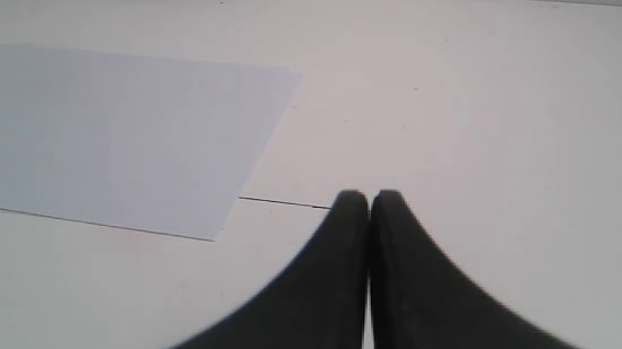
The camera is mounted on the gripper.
### How far would my fingertips travel in a straight line to get to the paper at pixel (117,140)? Report lengths in centimetres. Number only.
35.8

